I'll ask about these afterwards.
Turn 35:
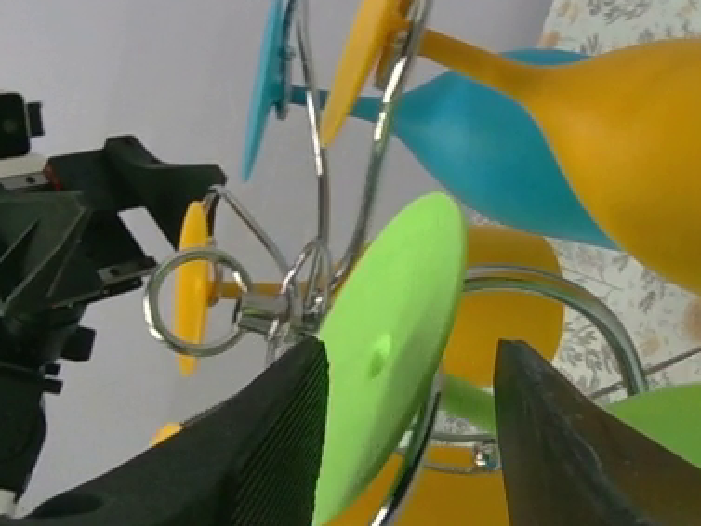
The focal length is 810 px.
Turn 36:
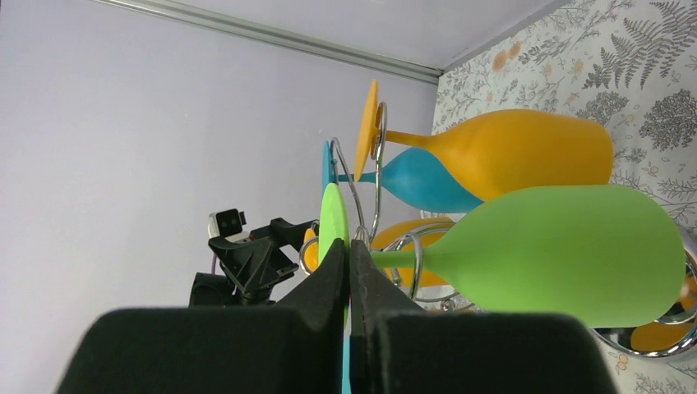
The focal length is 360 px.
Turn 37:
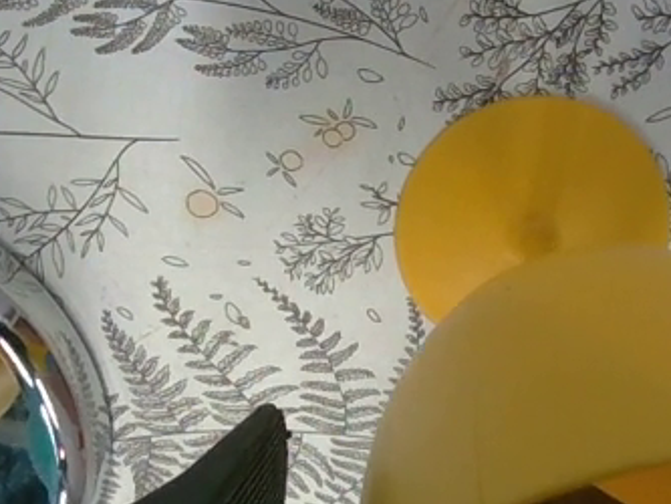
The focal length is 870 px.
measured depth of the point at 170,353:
10.2 inches
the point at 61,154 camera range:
9.5 inches
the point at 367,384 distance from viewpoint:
10.2 inches
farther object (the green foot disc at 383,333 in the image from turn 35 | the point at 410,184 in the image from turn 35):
the point at 410,184 in the image from turn 35
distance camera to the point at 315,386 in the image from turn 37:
10.2 inches
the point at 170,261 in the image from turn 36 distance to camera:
31.4 inches
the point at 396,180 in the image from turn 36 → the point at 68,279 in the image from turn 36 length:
30.8 inches
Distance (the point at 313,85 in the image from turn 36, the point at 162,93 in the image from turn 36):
13.3 inches
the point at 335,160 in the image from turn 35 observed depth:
33.9 inches
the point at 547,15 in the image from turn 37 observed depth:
8.6 inches
